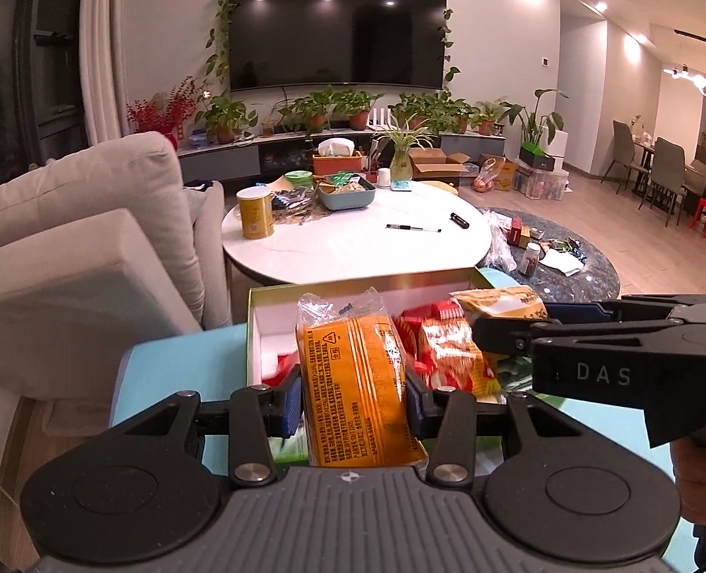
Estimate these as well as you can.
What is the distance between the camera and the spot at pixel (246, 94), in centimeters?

Looks like 194.6 centimeters.

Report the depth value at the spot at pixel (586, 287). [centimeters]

It's roughly 80.6 centimeters from the lens.

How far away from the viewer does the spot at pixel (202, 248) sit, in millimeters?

Somewhere near 665 millimeters.

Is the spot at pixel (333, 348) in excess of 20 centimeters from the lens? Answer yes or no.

no

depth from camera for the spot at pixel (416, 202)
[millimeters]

Its depth is about 1035 millimeters.

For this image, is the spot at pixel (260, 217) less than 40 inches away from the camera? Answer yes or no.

yes

